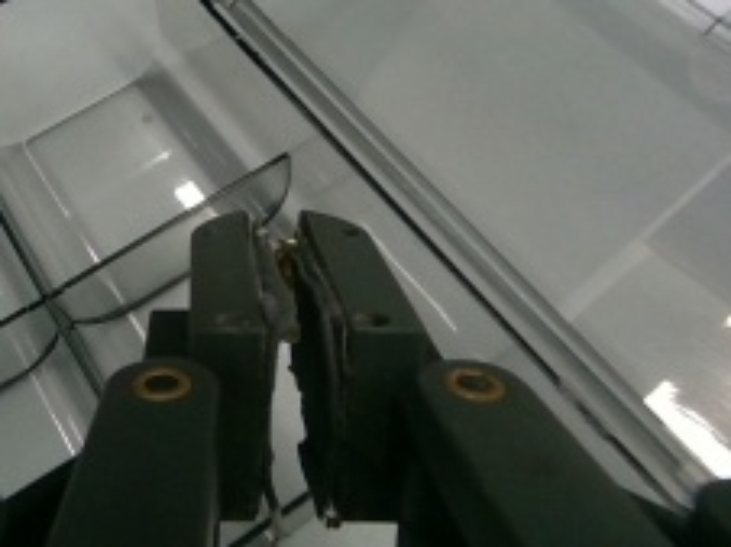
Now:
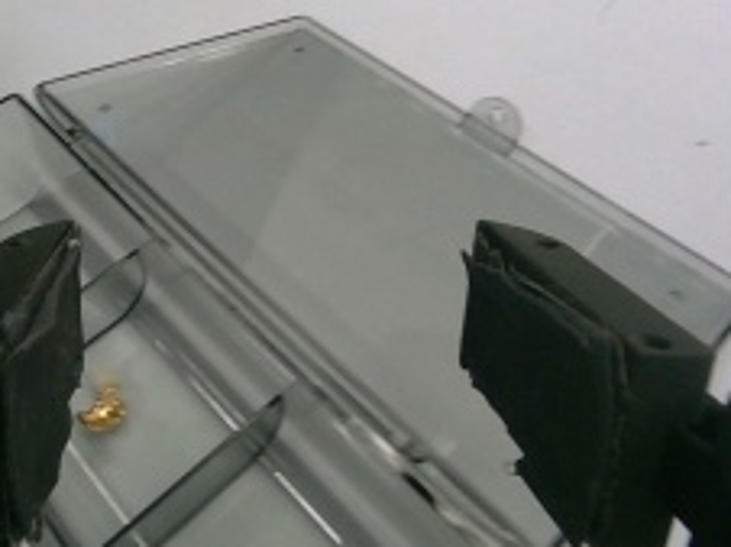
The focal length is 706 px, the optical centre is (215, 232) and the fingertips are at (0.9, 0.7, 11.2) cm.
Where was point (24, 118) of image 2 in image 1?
out of view
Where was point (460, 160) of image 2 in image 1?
[703, 80]
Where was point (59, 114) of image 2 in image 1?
out of view
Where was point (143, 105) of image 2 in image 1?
out of view
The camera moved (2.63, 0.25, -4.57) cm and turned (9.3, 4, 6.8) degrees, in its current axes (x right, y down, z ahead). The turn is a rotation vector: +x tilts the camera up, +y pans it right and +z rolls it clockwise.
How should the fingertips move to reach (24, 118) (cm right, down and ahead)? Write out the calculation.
Match in image 1: out of view, so can't triangulate
Depth by eye ≈ 21.6 cm
Right of the camera = (x - centre x) · depth / focal length = (24 - 215) · 21.6 / 706 = -5.8 cm
Down from the camera = (y - centre y) · depth / focal length = (118 - 232) · 21.6 / 706 = -3.5 cm
From the fingertips = (right, down, depth) - fingertips = (-5.8, -3.5, 21.6) - (0.9, 0.7, 11.2) = (-6.7, -4.2, 10.4) cm
Between the fingers? no
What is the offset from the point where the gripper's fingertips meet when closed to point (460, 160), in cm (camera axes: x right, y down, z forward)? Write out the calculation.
Match in image 1: (703, 80)
Lens distortion: small
Corrected for the turn = (703, 80) rotated by (-9.3, -4, -6.8) degrees = (609, 151)
Disparity in x = 609 - 460 = 149 px
Pixels from centre = 609 - 215 = 394 px
Depth = (focal length · move right - pixels from centre · move ahead) / disparity = (706 · 2.63 - 394 · (-4.57)) / 149 = (1856.78 - (-1800.58)) / 149 = 3657.36 / 149 = 24.5 cm
Right of the camera = (x - centre x) · depth / focal length = (460 - 215) · 24.5 / 706 = 8.5 cm
Down from the camera = (y - centre y) · depth / focal length = (160 - 232) · 24.5 / 706 = -2.5 cm
From the fingertips = (right, down, depth) - fingertips = (8.5, -2.5, 24.5) - (0.9, 0.7, 11.2) = (7.6, -3.2, 13.3) cm
Between the fingers? no
